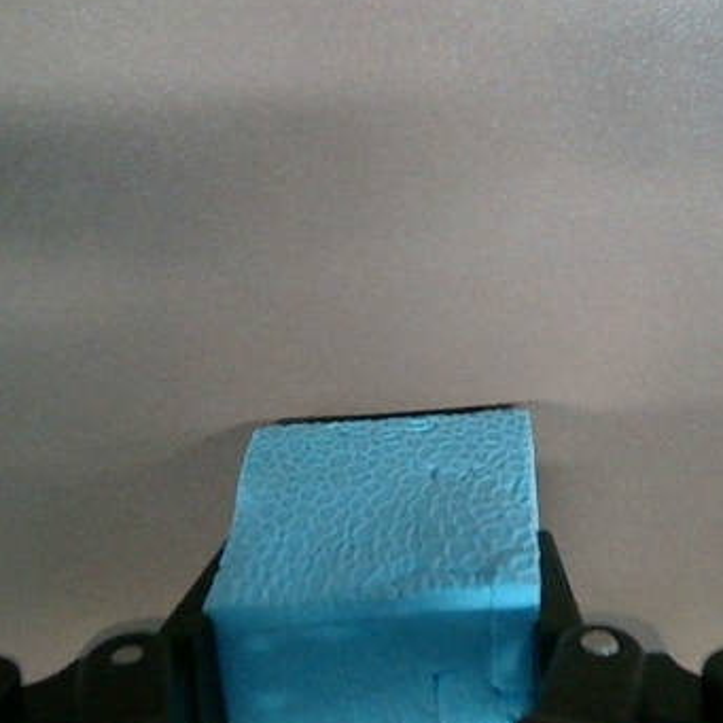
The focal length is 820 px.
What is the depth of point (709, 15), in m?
0.158
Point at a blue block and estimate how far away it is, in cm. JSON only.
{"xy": [376, 596], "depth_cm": 12.7}
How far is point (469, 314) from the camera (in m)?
0.174
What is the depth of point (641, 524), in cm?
18.5
